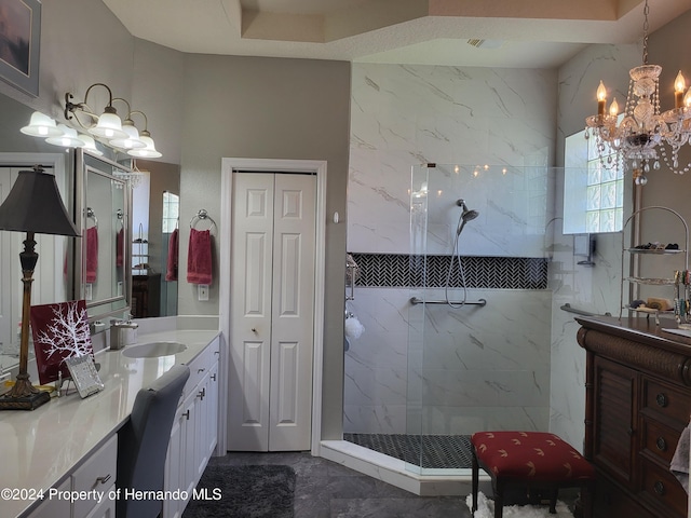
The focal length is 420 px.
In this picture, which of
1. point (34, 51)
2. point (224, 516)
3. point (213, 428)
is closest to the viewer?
point (34, 51)

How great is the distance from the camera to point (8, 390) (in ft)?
5.01

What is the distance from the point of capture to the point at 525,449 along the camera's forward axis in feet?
6.82

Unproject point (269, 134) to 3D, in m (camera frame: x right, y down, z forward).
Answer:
(-0.55, -0.90, 3.00)

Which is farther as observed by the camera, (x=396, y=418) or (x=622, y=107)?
(x=396, y=418)

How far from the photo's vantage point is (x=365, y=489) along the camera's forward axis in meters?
2.63

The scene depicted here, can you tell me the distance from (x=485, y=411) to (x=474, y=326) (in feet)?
2.12

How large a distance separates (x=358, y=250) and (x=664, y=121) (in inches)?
85.2

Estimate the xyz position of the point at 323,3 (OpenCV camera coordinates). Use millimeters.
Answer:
(-141, -1627, 2660)

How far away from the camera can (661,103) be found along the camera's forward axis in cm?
239

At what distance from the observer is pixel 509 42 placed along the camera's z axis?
3.17 m

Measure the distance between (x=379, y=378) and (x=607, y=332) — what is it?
195 centimetres

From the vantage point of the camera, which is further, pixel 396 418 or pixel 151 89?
pixel 396 418

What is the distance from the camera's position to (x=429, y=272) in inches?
129

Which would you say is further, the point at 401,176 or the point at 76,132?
the point at 401,176

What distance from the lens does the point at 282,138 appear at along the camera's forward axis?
3.01m

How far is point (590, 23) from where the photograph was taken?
96.7 inches

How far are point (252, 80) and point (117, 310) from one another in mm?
1810

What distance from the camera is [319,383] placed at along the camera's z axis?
118 inches

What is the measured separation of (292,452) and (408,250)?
5.91ft

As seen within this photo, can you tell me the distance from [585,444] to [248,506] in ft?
6.10

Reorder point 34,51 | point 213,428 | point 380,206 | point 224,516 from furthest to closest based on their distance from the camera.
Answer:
1. point 380,206
2. point 213,428
3. point 224,516
4. point 34,51

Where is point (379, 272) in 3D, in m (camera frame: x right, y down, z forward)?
(0.29, 0.11, 3.51)
